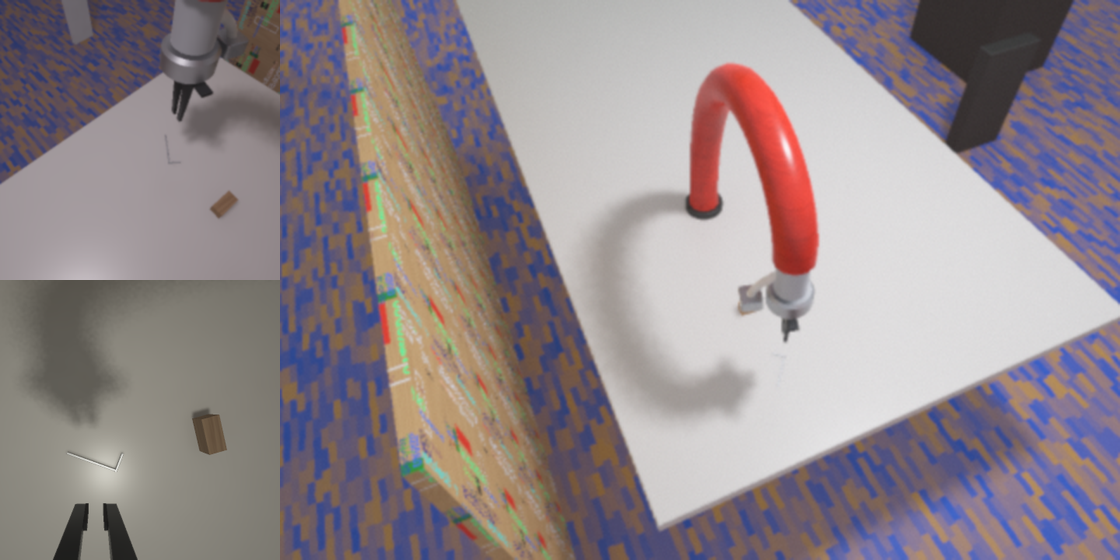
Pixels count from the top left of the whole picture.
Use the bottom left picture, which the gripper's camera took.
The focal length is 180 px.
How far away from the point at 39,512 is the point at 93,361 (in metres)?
0.213

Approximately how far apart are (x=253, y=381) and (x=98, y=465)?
242mm

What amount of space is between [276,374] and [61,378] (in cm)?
29.4

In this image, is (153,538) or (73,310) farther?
(153,538)

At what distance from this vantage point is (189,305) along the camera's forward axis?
250 mm

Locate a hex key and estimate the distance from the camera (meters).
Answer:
(97, 463), 0.225 meters

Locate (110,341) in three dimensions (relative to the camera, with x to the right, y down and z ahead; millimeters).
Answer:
(-40, -102, 224)

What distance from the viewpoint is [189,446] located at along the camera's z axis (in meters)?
0.262

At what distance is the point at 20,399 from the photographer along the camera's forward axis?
19.6 cm

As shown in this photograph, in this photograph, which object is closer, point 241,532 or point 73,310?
point 73,310

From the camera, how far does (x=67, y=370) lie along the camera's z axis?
211 millimetres

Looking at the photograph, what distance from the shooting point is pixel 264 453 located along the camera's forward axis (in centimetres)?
29.3

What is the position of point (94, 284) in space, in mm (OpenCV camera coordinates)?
(-59, -172, 214)

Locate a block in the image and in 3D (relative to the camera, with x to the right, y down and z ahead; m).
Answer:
(209,434), at (0.083, 0.018, 0.245)

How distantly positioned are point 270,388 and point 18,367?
341 mm

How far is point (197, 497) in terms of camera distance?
270 mm

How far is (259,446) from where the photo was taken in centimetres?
29.0

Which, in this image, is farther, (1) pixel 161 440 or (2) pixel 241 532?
(2) pixel 241 532

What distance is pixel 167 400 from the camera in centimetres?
25.0
